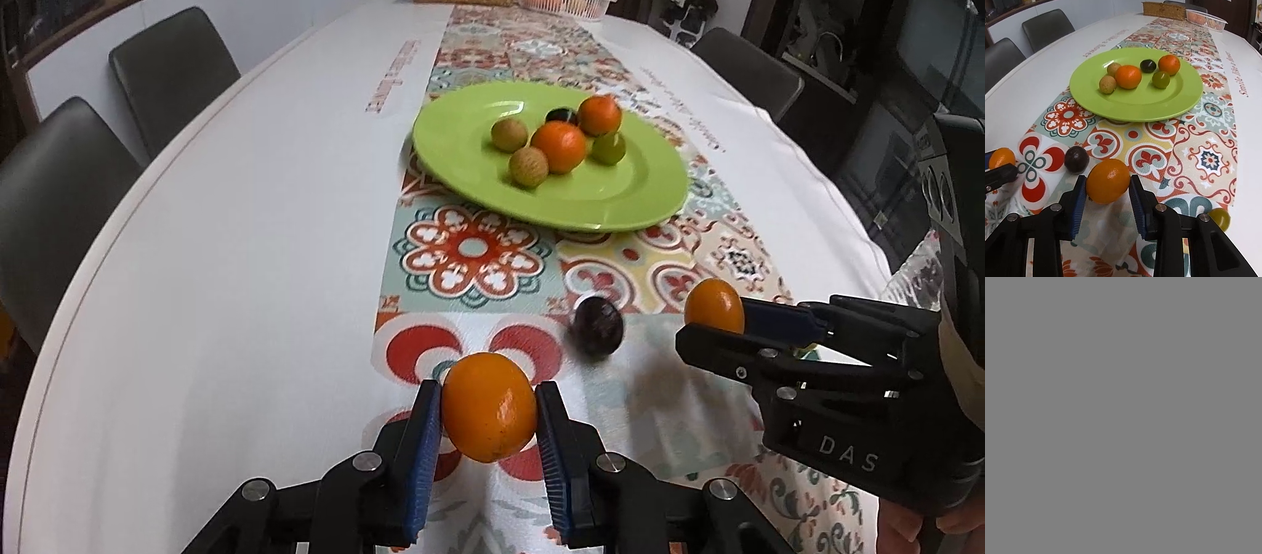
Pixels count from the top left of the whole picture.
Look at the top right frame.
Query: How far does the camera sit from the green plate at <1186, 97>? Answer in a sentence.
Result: Along the camera's viewing axis, the green plate at <1186, 97> is 184 millimeters out.
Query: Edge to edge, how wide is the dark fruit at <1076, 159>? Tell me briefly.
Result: Edge to edge, the dark fruit at <1076, 159> spans 26 millimeters.
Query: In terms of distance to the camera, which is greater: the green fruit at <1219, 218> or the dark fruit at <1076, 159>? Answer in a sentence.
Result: Between the green fruit at <1219, 218> and the dark fruit at <1076, 159>, the object deeper in the scene is the dark fruit.
